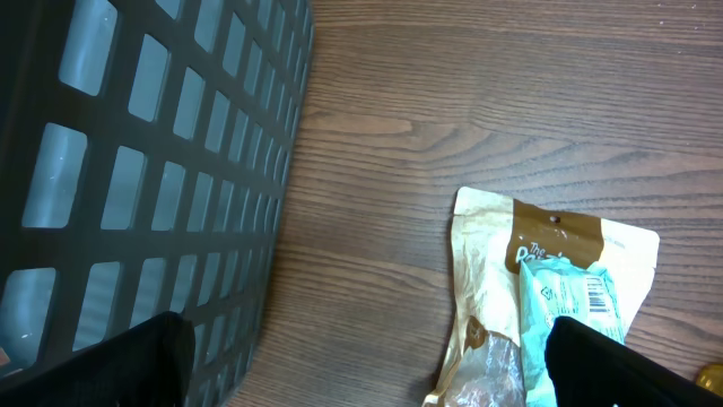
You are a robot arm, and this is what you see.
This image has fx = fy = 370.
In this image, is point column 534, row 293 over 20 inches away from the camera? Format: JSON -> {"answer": false}
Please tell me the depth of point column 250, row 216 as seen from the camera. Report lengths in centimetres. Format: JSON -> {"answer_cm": 22.6}
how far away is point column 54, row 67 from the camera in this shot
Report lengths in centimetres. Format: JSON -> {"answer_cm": 8.5}
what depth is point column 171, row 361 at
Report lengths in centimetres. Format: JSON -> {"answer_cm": 8.9}
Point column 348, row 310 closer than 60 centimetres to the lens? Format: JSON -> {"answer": true}
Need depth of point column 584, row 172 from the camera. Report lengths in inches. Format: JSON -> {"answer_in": 11.5}
